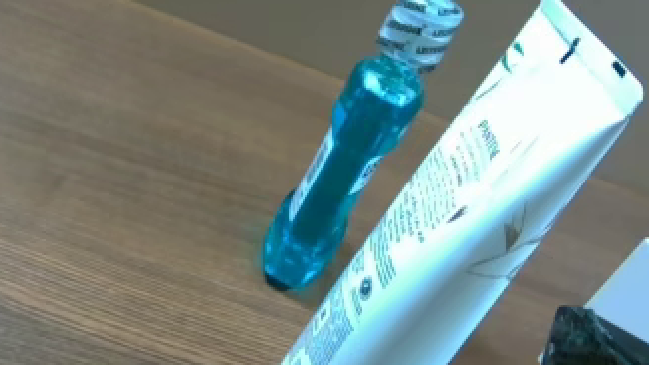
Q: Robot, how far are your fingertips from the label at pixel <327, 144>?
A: That's about 24.2 cm.
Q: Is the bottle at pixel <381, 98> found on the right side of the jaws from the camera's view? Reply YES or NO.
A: YES
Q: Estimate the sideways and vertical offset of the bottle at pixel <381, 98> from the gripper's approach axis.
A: Shift 6.7 cm to the right and 5.7 cm down.
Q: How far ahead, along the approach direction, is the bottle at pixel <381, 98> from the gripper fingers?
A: Close to 20.4 cm.
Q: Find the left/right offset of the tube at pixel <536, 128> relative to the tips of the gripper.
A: About 8.2 cm to the right, I think.
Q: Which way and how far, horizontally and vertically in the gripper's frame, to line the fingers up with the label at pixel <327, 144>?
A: Aligning the claw with the label at pixel <327, 144> in gripper coordinates takes 4.6 cm to the right and 9.0 cm down.
